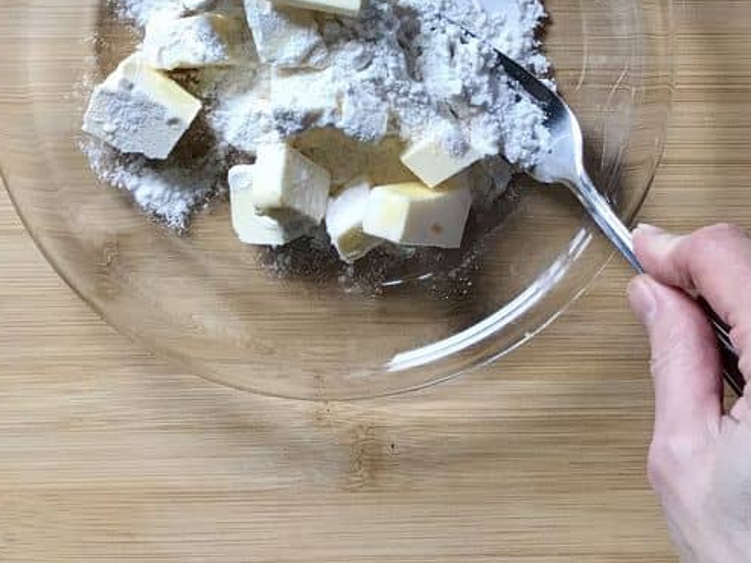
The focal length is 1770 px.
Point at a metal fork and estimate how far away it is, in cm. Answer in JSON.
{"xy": [593, 198], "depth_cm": 60.4}
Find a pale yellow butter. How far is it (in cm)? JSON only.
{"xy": [139, 110], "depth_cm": 59.4}
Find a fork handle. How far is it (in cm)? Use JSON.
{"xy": [629, 256], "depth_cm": 59.6}
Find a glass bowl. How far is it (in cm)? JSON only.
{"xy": [206, 262], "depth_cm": 62.3}
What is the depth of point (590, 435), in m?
0.632
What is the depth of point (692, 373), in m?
0.545
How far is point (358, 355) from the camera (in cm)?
62.2
